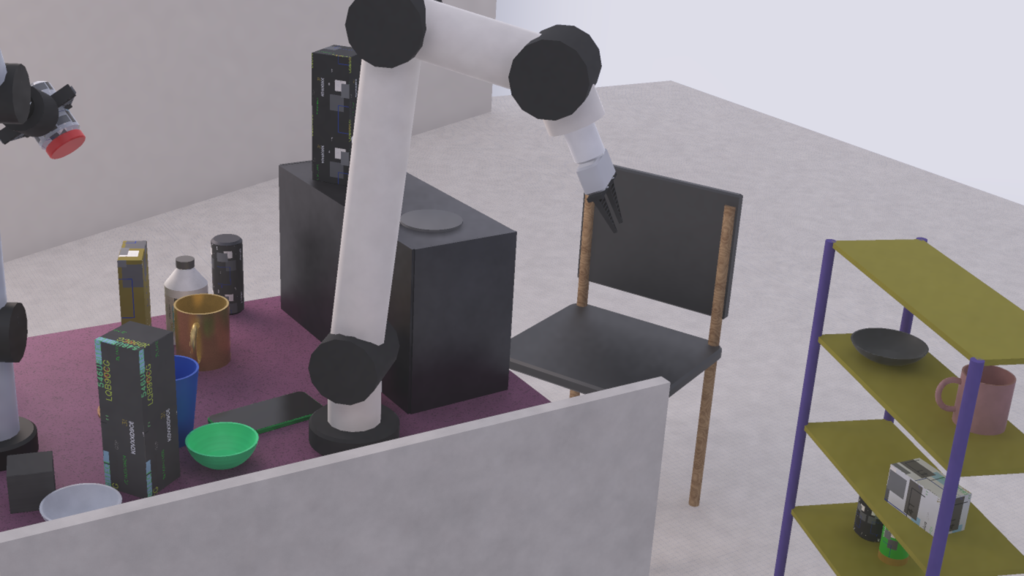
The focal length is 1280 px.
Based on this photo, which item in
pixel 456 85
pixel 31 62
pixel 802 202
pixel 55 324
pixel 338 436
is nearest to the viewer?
pixel 338 436

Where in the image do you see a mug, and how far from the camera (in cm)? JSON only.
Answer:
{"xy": [203, 330], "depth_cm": 198.5}

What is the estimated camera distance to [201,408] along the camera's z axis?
6.225ft

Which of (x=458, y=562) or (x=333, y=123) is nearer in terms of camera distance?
(x=458, y=562)

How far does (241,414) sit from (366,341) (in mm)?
265

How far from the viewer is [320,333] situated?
2131 millimetres

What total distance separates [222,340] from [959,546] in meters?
1.260

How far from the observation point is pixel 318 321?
6.989 ft

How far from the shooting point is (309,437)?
5.915 ft

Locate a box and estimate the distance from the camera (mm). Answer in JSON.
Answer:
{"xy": [138, 408], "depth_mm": 1609}

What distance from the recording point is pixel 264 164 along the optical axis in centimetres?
565.7

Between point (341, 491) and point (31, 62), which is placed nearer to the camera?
point (341, 491)

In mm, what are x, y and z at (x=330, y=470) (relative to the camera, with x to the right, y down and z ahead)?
(-210, 211, 1481)

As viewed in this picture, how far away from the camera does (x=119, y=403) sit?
1.619m

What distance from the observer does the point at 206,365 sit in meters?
2.009

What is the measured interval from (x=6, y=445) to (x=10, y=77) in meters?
0.485

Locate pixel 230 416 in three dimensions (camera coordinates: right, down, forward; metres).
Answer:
(-0.410, 0.187, 1.862)

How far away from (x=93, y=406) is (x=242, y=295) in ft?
1.313

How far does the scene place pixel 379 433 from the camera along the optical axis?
178.4 centimetres
